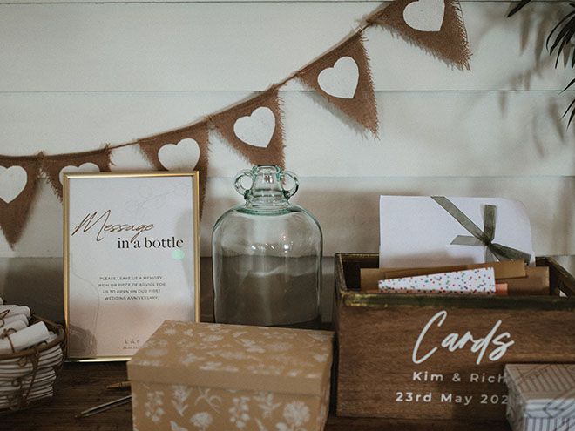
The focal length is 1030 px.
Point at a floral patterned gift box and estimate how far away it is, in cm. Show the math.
Position in the image: (233, 383)
Endpoints: (129, 378), (329, 387)
Apparent size = sqrt((329 - 129)^2 + (387 - 378)^2) = 200 px
Physical size ≈ 26.6 cm
Depth = focal length * physical size / apparent size = 1030 * 26.6 / 200 = 137.0 cm
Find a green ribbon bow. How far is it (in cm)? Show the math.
Position in the image: (482, 234)
Endpoints: (432, 196), (528, 263)
Apparent size = sqrt((528 - 432)^2 + (263 - 196)^2) = 117 px
Physical size ≈ 17.6 cm
Depth = focal length * physical size / apparent size = 1030 * 17.6 / 117 = 154.9 cm
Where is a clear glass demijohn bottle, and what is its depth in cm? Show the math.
Position in the image: (267, 254)
Endpoints: (266, 165), (267, 324)
Apparent size = sqrt((267 - 266)^2 + (324 - 165)^2) = 159 px
Physical size ≈ 24.9 cm
Depth = focal length * physical size / apparent size = 1030 * 24.9 / 159 = 161.3 cm
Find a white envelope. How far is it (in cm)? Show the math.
Position in the image: (440, 231)
Endpoints: (381, 232), (531, 229)
Apparent size = sqrt((531 - 381)^2 + (232 - 229)^2) = 150 px
Physical size ≈ 22.6 cm
Depth = focal length * physical size / apparent size = 1030 * 22.6 / 150 = 155.2 cm
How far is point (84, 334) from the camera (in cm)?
161.5
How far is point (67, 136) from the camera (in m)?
1.658
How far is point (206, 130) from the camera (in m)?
1.659
